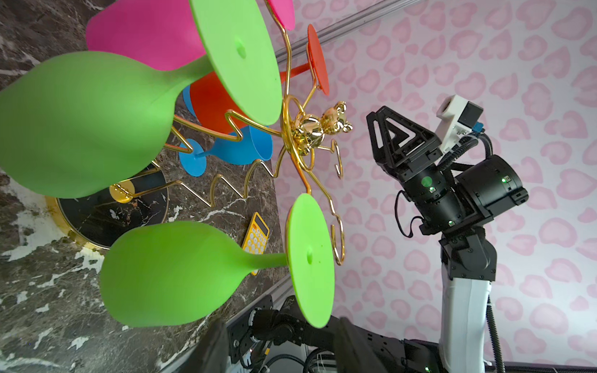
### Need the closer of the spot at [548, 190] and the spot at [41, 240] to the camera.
spot at [41, 240]

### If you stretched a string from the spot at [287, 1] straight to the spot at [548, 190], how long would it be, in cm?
81.1

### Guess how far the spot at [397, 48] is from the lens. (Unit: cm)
79.6

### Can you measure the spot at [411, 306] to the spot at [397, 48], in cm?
74.7

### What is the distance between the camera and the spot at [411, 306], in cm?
76.5

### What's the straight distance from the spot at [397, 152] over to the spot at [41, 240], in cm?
45.0

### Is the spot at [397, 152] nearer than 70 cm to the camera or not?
yes

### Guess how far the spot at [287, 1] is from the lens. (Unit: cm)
21.8

